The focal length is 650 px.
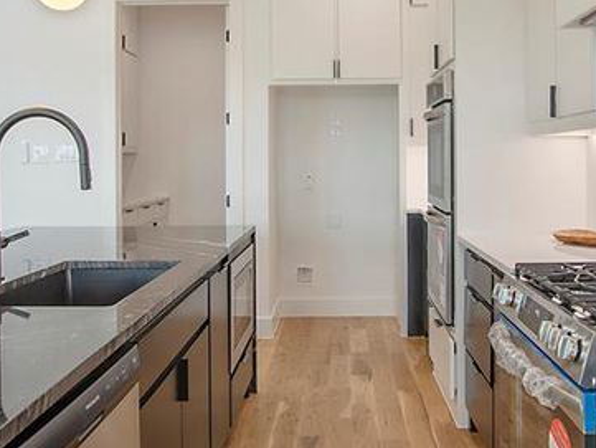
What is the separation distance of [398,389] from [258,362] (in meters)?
0.92

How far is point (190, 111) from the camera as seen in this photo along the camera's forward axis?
5.49 metres

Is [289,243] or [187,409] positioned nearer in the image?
[187,409]

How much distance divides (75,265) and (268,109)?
2.59 metres

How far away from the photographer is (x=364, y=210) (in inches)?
202

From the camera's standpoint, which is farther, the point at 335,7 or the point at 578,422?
the point at 335,7

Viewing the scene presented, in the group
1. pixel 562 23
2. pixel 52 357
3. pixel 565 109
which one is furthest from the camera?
pixel 565 109

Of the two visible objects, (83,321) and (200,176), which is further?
(200,176)

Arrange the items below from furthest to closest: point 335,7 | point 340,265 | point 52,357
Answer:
point 340,265 > point 335,7 > point 52,357

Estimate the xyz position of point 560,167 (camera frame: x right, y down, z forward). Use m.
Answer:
(1.20, -0.26, 2.86)

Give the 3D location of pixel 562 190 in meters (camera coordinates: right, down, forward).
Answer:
(1.21, -0.16, 2.87)

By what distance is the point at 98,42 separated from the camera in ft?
15.0

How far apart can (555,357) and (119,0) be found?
4.04 m

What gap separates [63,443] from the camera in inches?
40.8

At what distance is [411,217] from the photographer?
433 centimetres

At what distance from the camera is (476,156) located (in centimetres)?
285

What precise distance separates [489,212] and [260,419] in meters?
1.44

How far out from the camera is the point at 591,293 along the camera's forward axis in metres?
1.55

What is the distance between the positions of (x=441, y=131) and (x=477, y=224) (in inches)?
18.7

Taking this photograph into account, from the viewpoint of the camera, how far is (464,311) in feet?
9.12

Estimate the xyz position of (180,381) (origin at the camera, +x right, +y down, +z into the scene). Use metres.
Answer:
(-0.31, 0.42, 1.85)

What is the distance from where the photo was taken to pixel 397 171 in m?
4.97

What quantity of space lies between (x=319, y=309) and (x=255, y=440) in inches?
90.7
